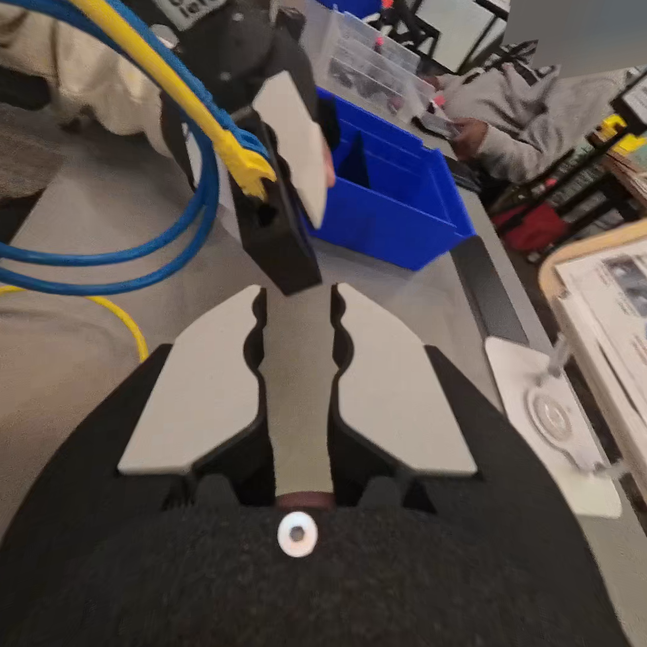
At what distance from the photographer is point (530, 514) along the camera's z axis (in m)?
0.060

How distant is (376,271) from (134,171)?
33.7cm

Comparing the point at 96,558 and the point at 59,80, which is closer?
the point at 96,558

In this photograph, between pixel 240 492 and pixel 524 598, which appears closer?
pixel 524 598

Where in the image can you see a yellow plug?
[248, 173]

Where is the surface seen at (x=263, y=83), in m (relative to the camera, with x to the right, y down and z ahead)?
(-0.036, -0.141, 0.180)

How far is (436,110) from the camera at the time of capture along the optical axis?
1050mm

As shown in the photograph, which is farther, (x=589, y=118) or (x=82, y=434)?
(x=589, y=118)

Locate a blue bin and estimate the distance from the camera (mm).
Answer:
(383, 216), 412 mm

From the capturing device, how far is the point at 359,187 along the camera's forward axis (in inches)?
14.51

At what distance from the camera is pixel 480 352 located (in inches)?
19.17

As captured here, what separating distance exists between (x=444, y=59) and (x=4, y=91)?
4.962m

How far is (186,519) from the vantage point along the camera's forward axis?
5.1 centimetres

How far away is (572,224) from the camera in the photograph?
2.409m

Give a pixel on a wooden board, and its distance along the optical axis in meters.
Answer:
(549,278), 0.423 meters

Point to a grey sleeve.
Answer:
(506, 124)

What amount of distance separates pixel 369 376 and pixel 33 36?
41.3cm

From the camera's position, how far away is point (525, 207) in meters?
1.077

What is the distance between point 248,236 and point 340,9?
161.1cm

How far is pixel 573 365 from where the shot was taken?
3.050 feet

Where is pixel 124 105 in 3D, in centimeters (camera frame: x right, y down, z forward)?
(-19.5, -21.4, 29.1)

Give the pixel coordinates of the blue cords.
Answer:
[84, 261]
